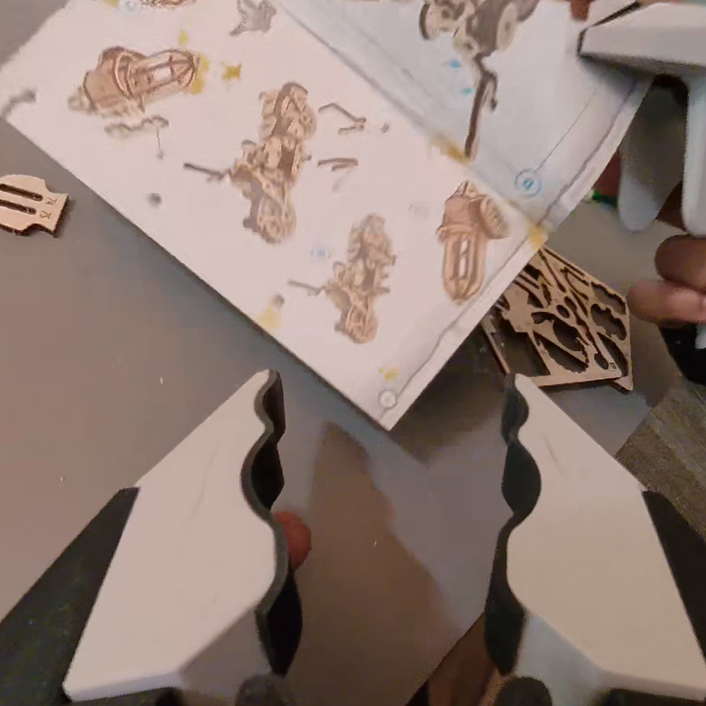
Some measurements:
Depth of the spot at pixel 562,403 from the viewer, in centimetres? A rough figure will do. Approximately 26 centimetres
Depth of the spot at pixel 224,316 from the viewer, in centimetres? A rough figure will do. Approximately 21 centimetres
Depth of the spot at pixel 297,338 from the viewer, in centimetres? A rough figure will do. Approximately 15 centimetres
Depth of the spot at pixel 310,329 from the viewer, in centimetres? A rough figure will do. Approximately 16 centimetres
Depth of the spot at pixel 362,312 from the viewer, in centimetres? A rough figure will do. Approximately 16 centimetres
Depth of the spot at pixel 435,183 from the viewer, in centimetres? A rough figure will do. Approximately 16 centimetres
